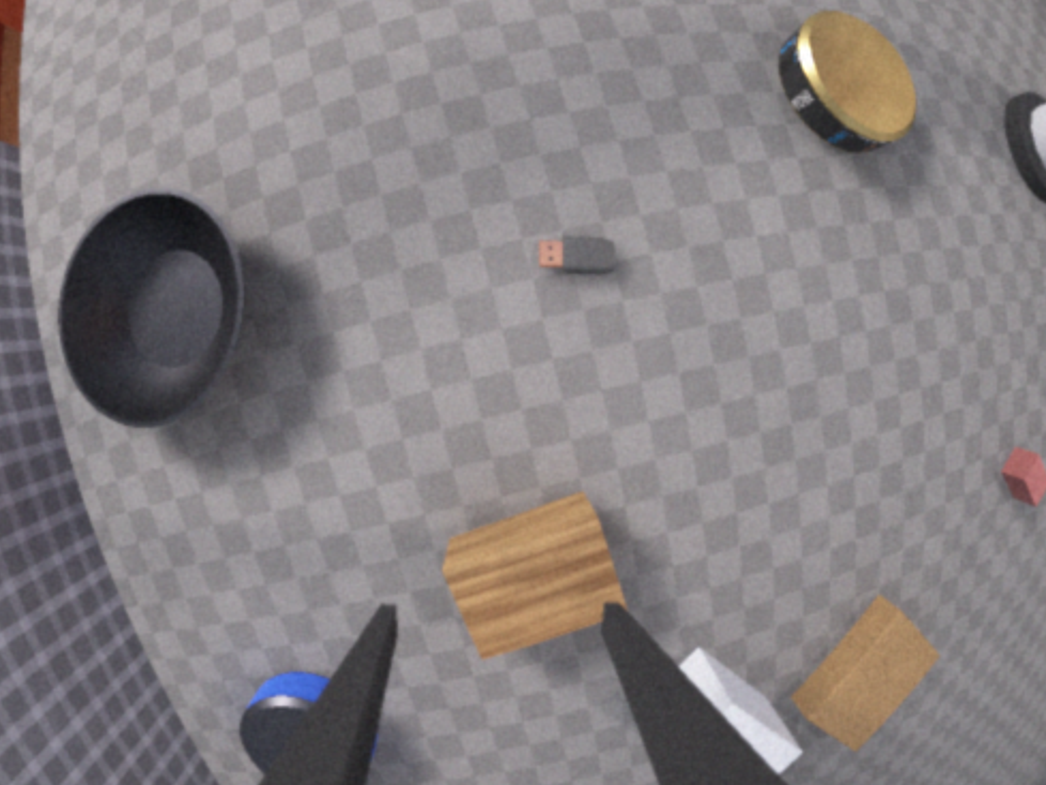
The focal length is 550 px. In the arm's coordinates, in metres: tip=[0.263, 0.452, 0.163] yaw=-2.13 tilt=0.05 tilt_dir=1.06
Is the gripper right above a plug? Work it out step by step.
Plug: at (578, 255)
Where the gripper would land: (499, 516)
Error right in the image: about 0.037 m
Error up in the image: about 0.134 m
Image right, in the arm's axes = (cos(yaw), sin(yaw)) = (cos(-2.13), sin(-2.13)) = (-0.531, -0.848)
Image up, in the arm's axes = (-sin(yaw), cos(yaw)) = (0.848, -0.531)
Move = error right * image right + error up * image up = 0.037 * (-0.531, -0.848) + 0.134 * (0.848, -0.531) = (0.094, -0.103) m
Goal = tip + move = (0.263, 0.452) + (0.094, -0.103) = (0.357, 0.349) m
Length of the move = sqrt(0.094^2 + (-0.103)^2) = 0.139 m
Lined up (within 0.02 m)? 0.139 >= 0.02, so no
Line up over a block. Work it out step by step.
Block: at (531, 576)
Where the gripper would land: (499, 516)
Error right in the image: about 0.015 m
Error up in the image: about -0.014 m
Image right, in the arm's axes = (cos(yaw), sin(yaw)) = (cos(-2.13), sin(-2.13)) = (-0.531, -0.848)
Image up, in the arm's axes = (-sin(yaw), cos(yaw)) = (0.848, -0.531)
Move = error right * image right + error up * image up = 0.015 * (-0.531, -0.848) + (-0.014) * (0.848, -0.531) = (-0.020, -0.005) m
Goal = tip + move = (0.263, 0.452) + (-0.020, -0.005) = (0.243, 0.447) m
Length of the move = sqrt((-0.020)^2 + (-0.005)^2) = 0.021 m
Lined up already (within 0.02 m)? 0.021 >= 0.02, so no
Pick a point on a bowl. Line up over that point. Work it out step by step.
Bowl: at (150, 306)
Where the gripper would land: (499, 516)
Error right in the image: about -0.198 m
Error up in the image: about 0.119 m
Image right, in the arm's axes = (cos(yaw), sin(yaw)) = (cos(-2.13), sin(-2.13)) = (-0.531, -0.848)
Image up, in the arm's axes = (-sin(yaw), cos(yaw)) = (0.848, -0.531)
Move = error right * image right + error up * image up = -0.198 * (-0.531, -0.848) + 0.119 * (0.848, -0.531) = (0.206, 0.105) m
Goal = tip + move = (0.263, 0.452) + (0.206, 0.105) = (0.469, 0.557) m
Length of the move = sqrt(0.206^2 + 0.105^2) = 0.231 m
Lined up already (within 0.02 m)? 0.231 >= 0.02, so no
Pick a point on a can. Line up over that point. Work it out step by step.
Can: at (848, 82)
Where the gripper would land: (499, 516)
Error right in the image: about 0.187 m
Error up in the image: about 0.246 m
Image right, in the arm's axes = (cos(yaw), sin(yaw)) = (cos(-2.13), sin(-2.13)) = (-0.531, -0.848)
Image up, in the arm's axes = (-sin(yaw), cos(yaw)) = (0.848, -0.531)
Move = error right * image right + error up * image up = 0.187 * (-0.531, -0.848) + 0.246 * (0.848, -0.531) = (0.109, -0.289) m
Goal = tip + move = (0.263, 0.452) + (0.109, -0.289) = (0.372, 0.163) m
Length of the move = sqrt(0.109^2 + (-0.289)^2) = 0.309 m
Lined up already (within 0.02 m)? 0.309 >= 0.02, so no
